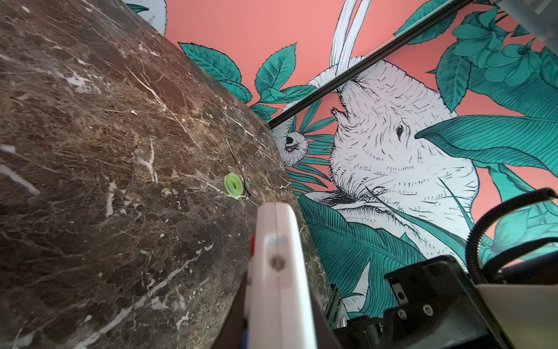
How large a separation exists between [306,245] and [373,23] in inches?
31.17

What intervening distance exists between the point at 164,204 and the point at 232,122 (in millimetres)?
361

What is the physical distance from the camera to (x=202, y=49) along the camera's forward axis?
0.567 meters

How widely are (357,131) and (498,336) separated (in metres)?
0.788

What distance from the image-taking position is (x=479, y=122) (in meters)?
0.667

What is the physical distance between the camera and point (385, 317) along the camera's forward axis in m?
0.083

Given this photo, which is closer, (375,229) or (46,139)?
(46,139)

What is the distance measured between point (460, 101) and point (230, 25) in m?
0.817

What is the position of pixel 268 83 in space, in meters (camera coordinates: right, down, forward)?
(-0.021, -0.315, 0.780)

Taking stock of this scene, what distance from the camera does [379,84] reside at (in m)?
0.835

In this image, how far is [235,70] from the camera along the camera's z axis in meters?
0.671

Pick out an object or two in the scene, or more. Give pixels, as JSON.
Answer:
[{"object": "remote", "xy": [278, 272]}, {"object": "green ring-shaped roll", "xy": [233, 185]}]

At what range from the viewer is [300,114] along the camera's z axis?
0.973 metres

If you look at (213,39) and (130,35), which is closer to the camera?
(130,35)

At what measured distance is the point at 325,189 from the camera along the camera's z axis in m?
0.863

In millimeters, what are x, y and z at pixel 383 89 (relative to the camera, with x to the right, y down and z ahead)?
(464, -312, 824)

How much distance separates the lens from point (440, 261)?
0.523 feet

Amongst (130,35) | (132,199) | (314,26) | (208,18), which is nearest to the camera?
(132,199)
